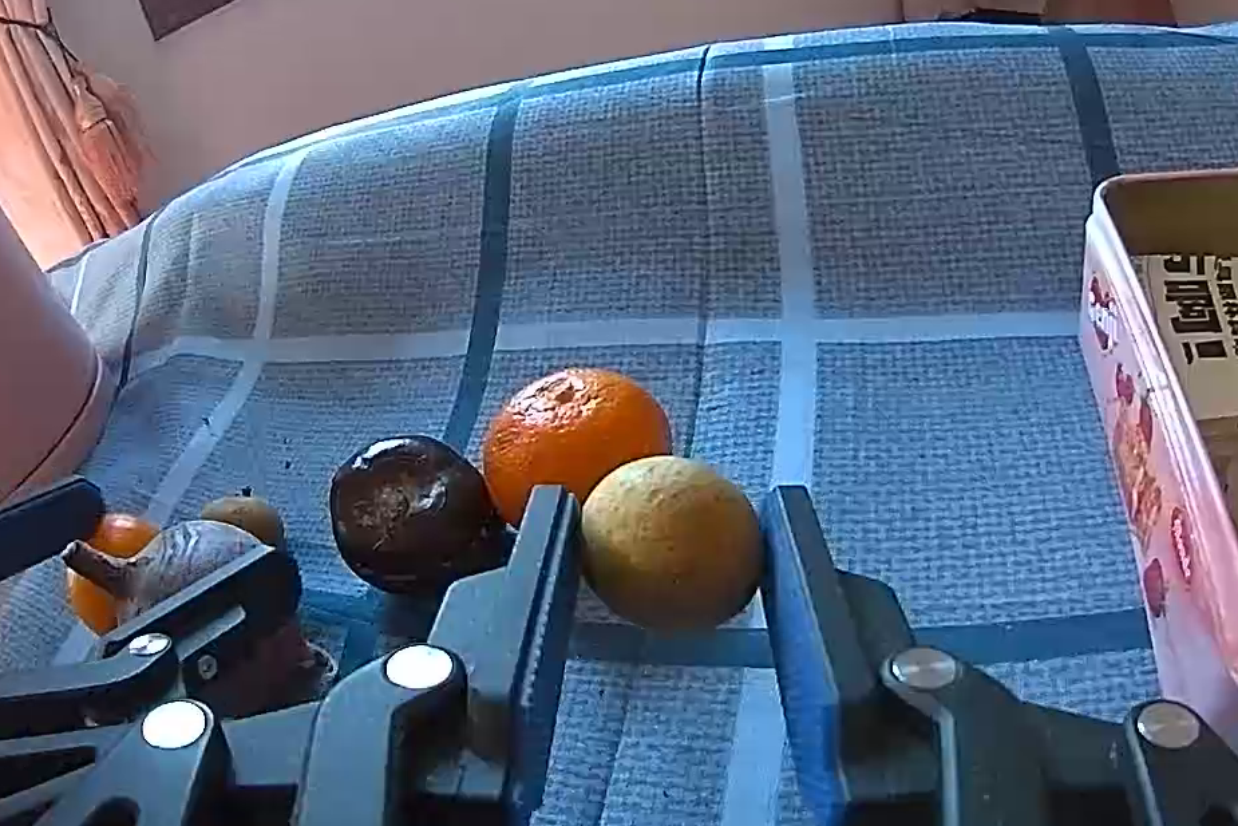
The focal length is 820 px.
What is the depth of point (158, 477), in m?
0.25
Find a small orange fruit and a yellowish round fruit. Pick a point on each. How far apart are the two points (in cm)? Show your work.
Small orange fruit: pixel (573, 425), depth ~ 19.2 cm
Yellowish round fruit: pixel (669, 533), depth ~ 10.6 cm
Gap in the image plane ~ 2.2 cm
Depth gap = 19.2 - 10.6 = 8.6 cm
Straight-line distance = sqrt(gap in the image plane**2 + depth gap**2) = sqrt(2.2**2 + 8.6**2) = 8.9 cm
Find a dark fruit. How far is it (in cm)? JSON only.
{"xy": [418, 521], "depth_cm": 19.1}
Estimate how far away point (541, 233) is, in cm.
28.5
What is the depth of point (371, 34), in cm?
112.7
